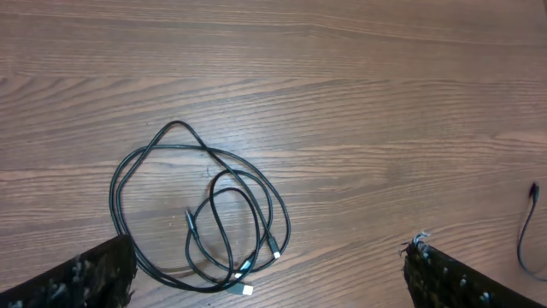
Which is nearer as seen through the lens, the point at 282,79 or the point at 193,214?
the point at 193,214

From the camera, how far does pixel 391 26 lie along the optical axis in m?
0.55

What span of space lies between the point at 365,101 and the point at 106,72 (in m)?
0.42

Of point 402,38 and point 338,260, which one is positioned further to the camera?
point 402,38

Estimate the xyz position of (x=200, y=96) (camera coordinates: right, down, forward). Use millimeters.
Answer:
(-113, -89, 425)

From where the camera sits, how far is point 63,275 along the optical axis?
0.214 ft

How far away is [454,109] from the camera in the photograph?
0.56m

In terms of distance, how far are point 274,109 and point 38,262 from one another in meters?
0.38

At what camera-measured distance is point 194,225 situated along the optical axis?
39.2cm

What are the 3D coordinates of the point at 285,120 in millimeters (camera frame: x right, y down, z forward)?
(17, -56, 457)

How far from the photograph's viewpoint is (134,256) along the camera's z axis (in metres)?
0.10

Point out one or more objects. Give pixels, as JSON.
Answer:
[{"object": "cables", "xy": [242, 289]}]

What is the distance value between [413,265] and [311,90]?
0.41 m

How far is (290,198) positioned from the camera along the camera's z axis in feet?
1.45

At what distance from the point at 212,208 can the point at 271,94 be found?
0.20 metres

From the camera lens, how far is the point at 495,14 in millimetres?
637

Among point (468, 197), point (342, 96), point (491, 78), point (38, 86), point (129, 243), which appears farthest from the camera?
point (491, 78)

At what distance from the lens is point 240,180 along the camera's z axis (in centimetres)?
41.5
